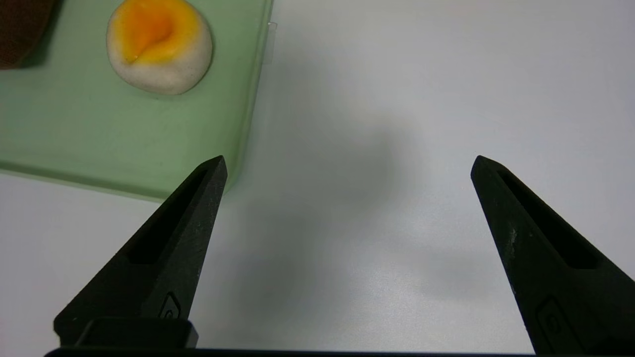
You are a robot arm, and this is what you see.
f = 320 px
Input: Tell me the distance from the viewpoint to the spot at (594, 333). In cm, please. Answer in JSON.
Output: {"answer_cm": 6.1}
Input: So how far away from us is the food seen at (159, 45) in this picture (cm)? Answer in JSON.
Output: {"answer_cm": 20.0}
Input: Is the spot at (463, 214) less than 30 cm from the camera? Answer in JSON.
Output: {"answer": true}
Input: please estimate depth for the spot at (368, 298)
In cm, please. Answer in JSON.
Output: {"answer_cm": 21.6}
Input: Please give distance of the spot at (594, 333) from the food seen at (159, 45). In cm, please. Answer in JSON.
Output: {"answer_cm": 23.6}
